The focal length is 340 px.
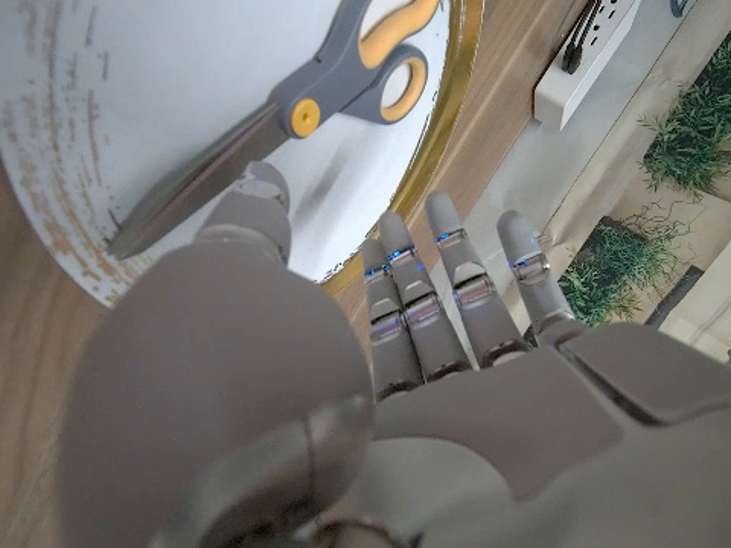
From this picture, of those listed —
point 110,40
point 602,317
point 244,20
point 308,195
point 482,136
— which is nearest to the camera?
point 110,40

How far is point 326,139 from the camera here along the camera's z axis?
0.197 m

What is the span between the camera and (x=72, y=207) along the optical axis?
0.126 meters

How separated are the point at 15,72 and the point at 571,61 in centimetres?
45.1

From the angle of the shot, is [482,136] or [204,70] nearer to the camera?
[204,70]

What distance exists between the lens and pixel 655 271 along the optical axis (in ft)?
1.281

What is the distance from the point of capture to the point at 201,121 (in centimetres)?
14.4

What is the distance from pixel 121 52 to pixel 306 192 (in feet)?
0.343

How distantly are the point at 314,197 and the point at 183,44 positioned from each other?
0.102 m

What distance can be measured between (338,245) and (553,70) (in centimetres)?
34.1

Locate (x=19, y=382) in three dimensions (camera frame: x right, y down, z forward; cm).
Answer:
(-14.3, 4.2, 15.8)

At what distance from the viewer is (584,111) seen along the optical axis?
1.460 feet

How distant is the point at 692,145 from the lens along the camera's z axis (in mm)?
386

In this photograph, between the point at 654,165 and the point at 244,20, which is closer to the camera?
the point at 244,20

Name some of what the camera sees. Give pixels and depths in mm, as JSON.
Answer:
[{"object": "scissors", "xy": [287, 116], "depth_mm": 160}, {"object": "plate", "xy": [89, 107], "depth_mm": 117}]

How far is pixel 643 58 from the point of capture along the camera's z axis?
0.425 meters

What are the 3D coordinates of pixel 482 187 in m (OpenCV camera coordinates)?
(0.172, -0.115, 0.482)

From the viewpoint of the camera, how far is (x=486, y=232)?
490 mm
